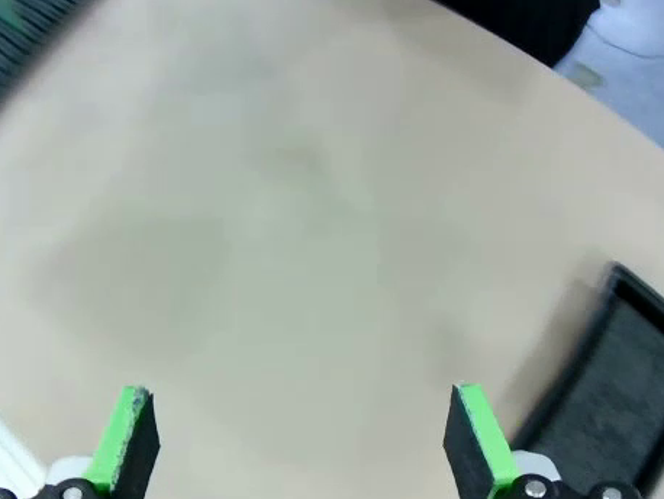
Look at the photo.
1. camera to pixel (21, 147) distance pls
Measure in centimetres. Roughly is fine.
47cm
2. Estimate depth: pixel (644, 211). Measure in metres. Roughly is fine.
0.43m
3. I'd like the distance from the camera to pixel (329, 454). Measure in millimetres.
383mm
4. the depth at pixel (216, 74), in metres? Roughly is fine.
0.48m
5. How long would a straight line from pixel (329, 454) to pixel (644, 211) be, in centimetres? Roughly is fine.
35cm
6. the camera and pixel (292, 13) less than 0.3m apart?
no
